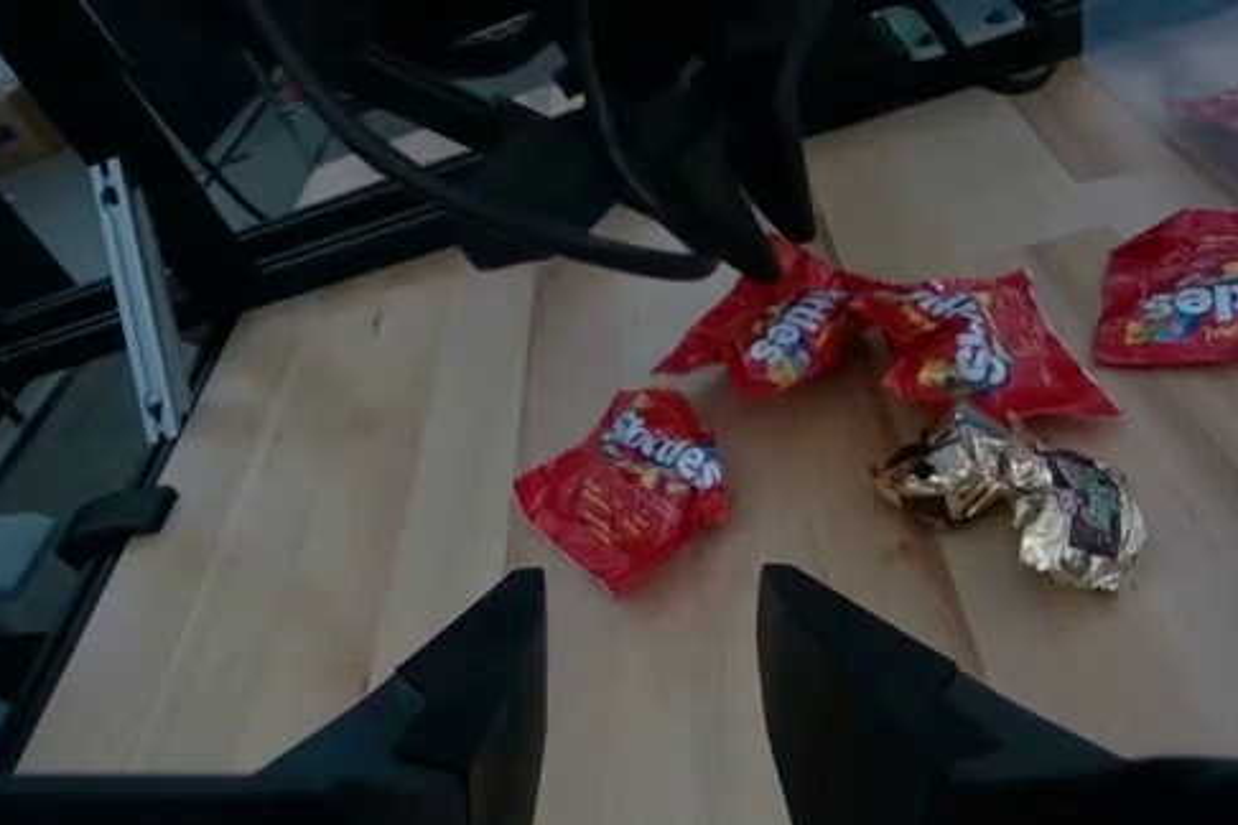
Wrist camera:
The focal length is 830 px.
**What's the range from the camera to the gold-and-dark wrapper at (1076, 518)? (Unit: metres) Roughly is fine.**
0.21 m.

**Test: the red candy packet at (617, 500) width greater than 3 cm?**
Yep.

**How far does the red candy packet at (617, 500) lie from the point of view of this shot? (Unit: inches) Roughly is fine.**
11 in.

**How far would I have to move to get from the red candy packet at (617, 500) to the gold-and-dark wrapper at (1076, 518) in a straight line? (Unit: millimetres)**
131 mm.

